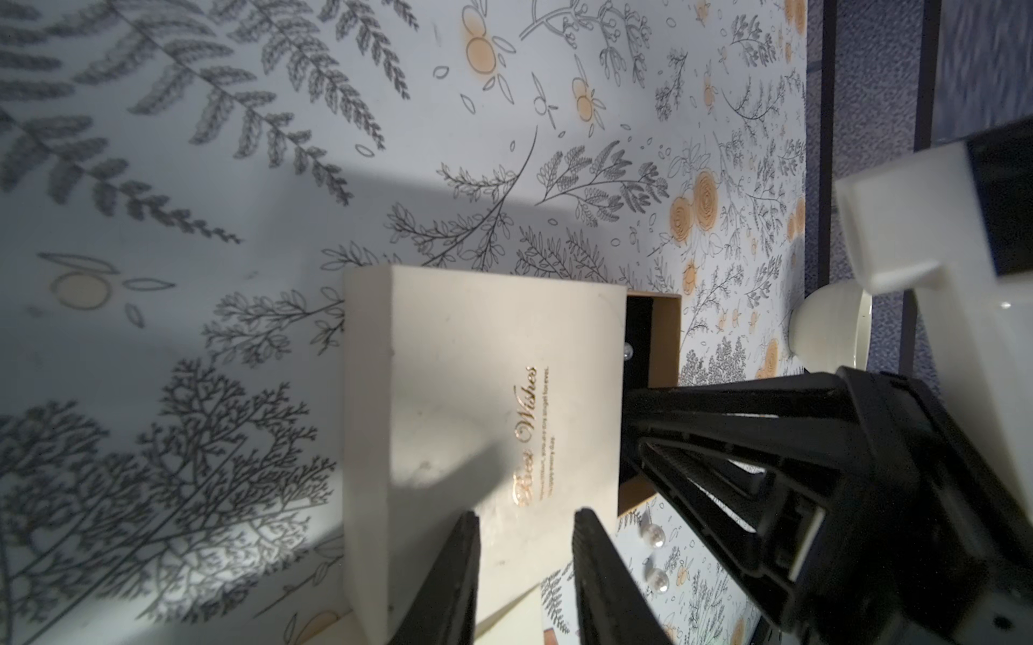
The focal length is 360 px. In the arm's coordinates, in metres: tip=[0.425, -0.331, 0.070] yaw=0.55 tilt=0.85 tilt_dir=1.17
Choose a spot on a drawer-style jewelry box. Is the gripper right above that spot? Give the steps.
Drawer-style jewelry box: pixel (481, 417)
Spot straight below the gripper: (498, 512)
Gap right in the image ~ -0.006 m
Gap up in the image ~ 0.026 m
Image right, in the arm's axes = (cos(yaw), sin(yaw)) = (cos(0.55), sin(0.55)) = (0.853, 0.523)
Image up, in the arm's axes = (-sin(yaw), cos(yaw)) = (-0.523, 0.853)
Move = gap right * image right + gap up * image up = -0.006 * (0.853, 0.523) + 0.026 * (-0.523, 0.853) = (-0.019, 0.019) m
New position = tip + move = (0.425, -0.331) + (-0.019, 0.019) = (0.406, -0.312) m
Distance to move = sqrt((-0.019)**2 + 0.019**2) = 0.027 m
Lined up (within 0.02 m)? 0.027 >= 0.02, so no
